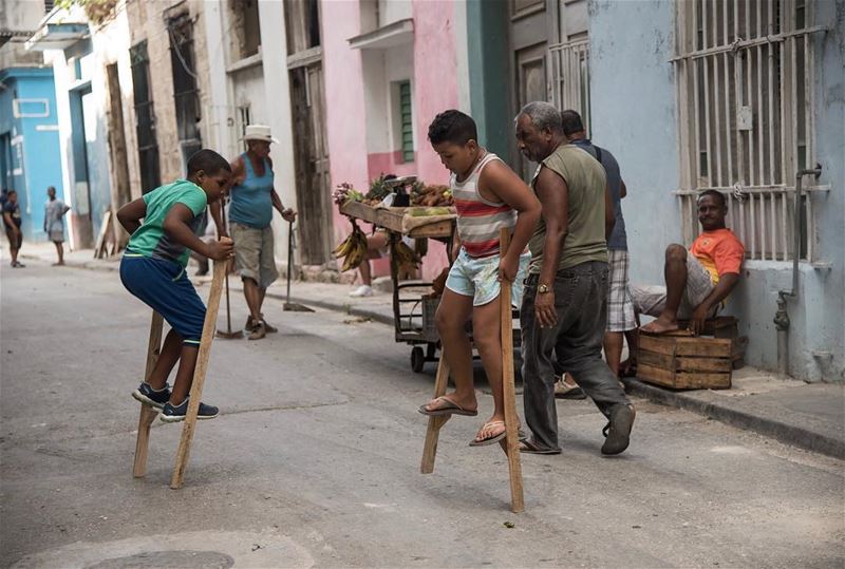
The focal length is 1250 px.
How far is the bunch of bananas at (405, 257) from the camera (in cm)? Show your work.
Endpoints: (401, 239), (406, 275)
Real span ≈ 30.7 cm
Span in pixels = √((406 − 401)² + (275 − 239)²) = 36 px
Depth = focal length × real span / span in pixels = 1250 × 30.7 / 36 = 1066.0 cm
